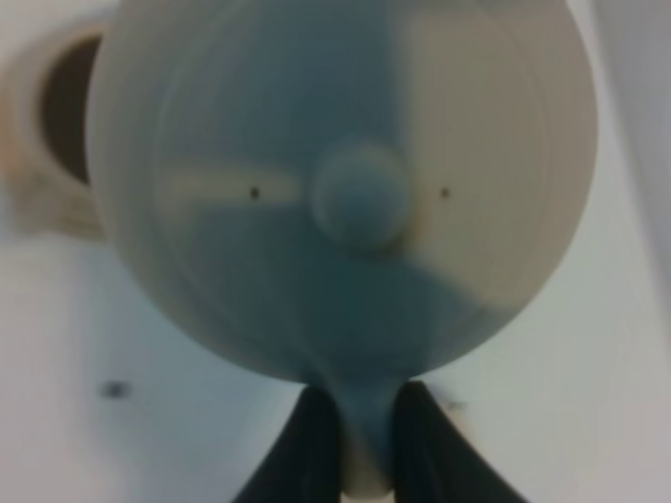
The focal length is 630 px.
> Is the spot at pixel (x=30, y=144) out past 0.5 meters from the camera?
Nope.
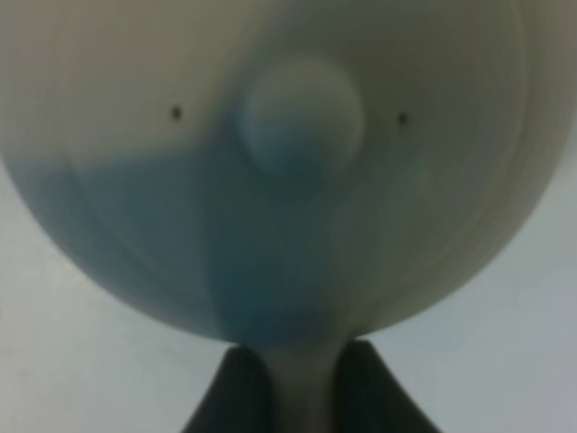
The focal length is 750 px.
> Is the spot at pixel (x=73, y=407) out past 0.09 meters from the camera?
Yep.
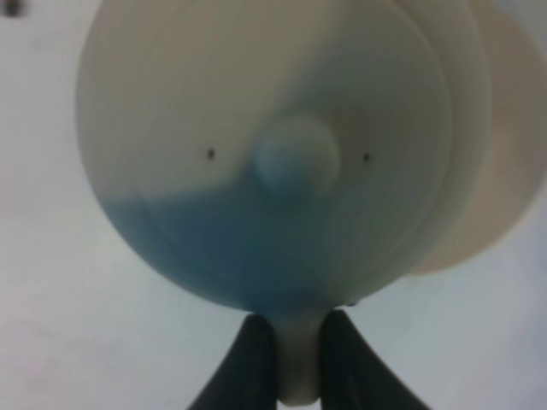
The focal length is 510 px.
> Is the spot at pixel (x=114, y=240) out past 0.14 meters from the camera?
Yep.
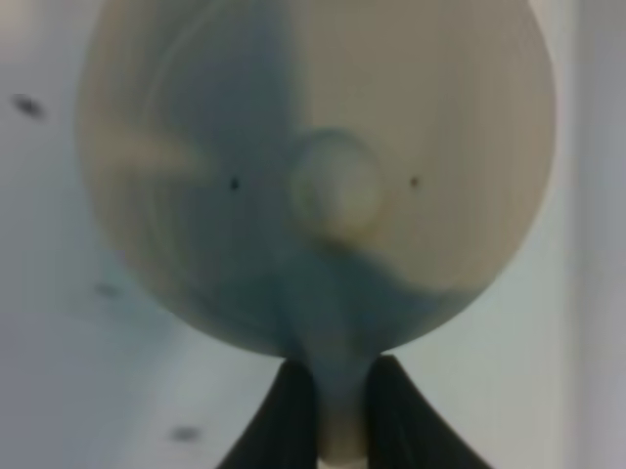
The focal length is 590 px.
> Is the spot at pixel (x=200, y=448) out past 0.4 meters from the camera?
Nope.
